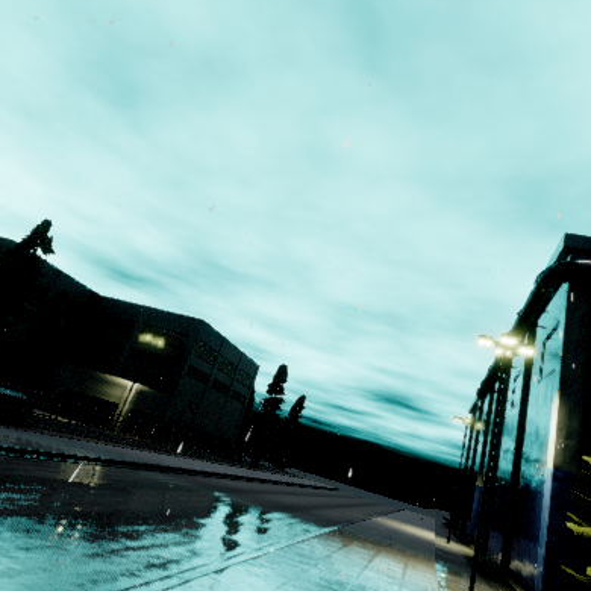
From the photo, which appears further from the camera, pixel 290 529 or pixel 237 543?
pixel 290 529

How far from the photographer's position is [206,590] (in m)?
9.54

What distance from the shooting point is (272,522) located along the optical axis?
23.4m

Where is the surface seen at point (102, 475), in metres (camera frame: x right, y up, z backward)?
(-8.16, -7.67, -22.50)

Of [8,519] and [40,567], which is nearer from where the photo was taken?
[40,567]

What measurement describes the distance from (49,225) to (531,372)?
3868cm

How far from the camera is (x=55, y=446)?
25429 mm

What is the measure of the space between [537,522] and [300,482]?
4797 cm

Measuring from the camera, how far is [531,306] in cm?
2590

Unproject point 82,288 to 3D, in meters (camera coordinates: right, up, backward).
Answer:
(-27.35, 1.07, -66.39)

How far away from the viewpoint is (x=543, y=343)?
2840 centimetres

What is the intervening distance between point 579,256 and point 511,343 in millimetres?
6019

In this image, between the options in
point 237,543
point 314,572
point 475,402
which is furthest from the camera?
point 475,402

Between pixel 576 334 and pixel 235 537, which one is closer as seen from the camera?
pixel 235 537

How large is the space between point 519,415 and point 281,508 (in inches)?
614

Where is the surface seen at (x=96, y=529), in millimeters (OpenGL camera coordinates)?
(-4763, -5671, -12870)

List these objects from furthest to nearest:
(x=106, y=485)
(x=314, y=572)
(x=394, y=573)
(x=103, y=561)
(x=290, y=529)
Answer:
1. (x=290, y=529)
2. (x=106, y=485)
3. (x=394, y=573)
4. (x=314, y=572)
5. (x=103, y=561)

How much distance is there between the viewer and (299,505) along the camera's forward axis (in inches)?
1422

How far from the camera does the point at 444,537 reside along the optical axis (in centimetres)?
4776

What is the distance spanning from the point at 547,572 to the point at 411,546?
418 inches

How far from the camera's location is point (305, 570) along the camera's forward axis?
13.7 metres

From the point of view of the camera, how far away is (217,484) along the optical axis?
3381 cm

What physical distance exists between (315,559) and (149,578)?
272 inches
